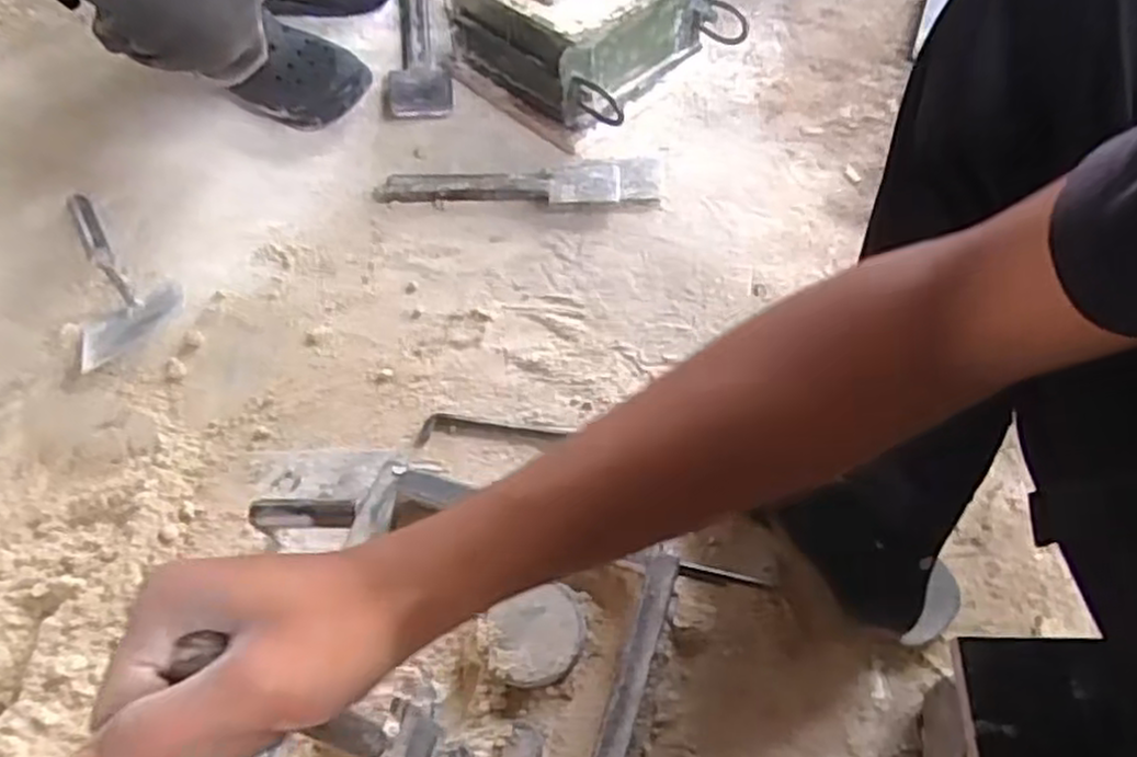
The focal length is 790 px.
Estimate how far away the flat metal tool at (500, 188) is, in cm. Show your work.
Edges: (375, 192), (662, 181)
Actual span across the view: about 33.0 cm
Span in pixels = sqrt((662 - 375)^2 + (192 - 181)^2) = 287 px
Distance from the camera = focal length * actual span / span in pixels = 790 * 33.0 / 287 = 90.8 cm
